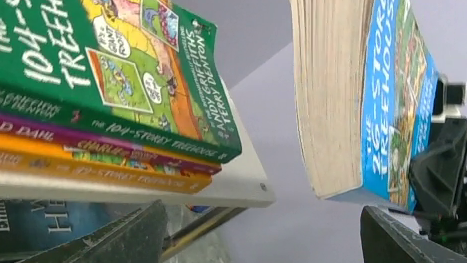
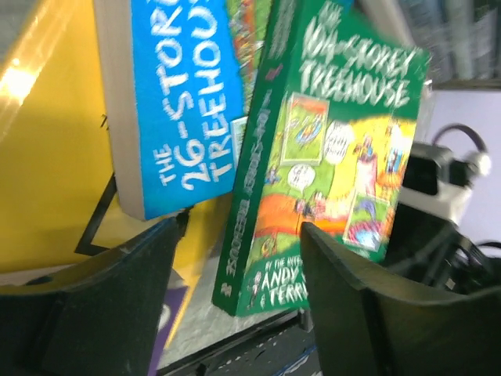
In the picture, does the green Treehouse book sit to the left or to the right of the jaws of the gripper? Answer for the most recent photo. right
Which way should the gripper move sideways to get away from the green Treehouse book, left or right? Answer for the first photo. right
